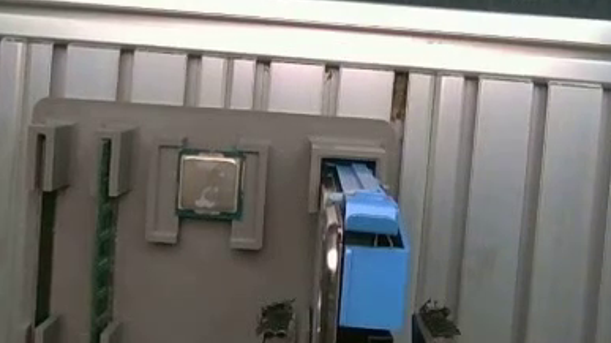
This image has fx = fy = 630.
**Question:** For a 82 mm opening, is the processor chip narrow enough?
**Answer:** yes

**Question:** Can you tell how far the processor chip is from the camera? Answer in a sentence.
**Answer:** Along the camera's viewing axis, the processor chip is 339 mm out.

